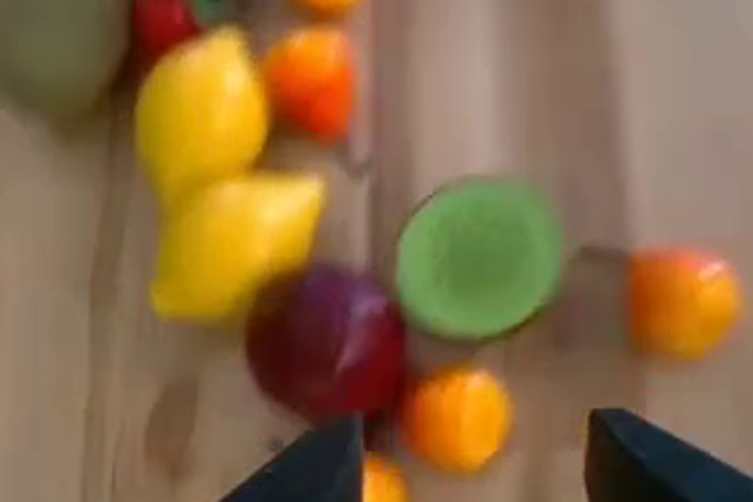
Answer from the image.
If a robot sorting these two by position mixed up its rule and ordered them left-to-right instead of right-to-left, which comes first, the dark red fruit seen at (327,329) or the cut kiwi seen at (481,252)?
the dark red fruit
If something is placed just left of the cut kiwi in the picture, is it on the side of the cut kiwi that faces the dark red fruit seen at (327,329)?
yes
